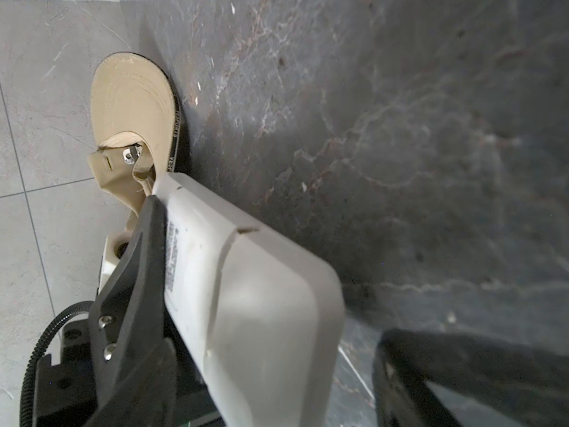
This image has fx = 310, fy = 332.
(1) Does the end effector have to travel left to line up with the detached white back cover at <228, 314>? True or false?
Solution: true
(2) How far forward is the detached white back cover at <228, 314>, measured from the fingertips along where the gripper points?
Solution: 0.6 cm
